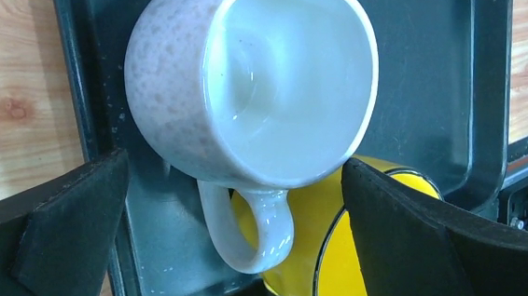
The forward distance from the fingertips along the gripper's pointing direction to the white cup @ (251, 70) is 2.3 inches.
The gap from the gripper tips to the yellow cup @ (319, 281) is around 2.5 inches.
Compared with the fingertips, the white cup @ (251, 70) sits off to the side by 0.3 inches right.
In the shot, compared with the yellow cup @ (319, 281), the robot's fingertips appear higher.
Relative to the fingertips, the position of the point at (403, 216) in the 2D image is lower.
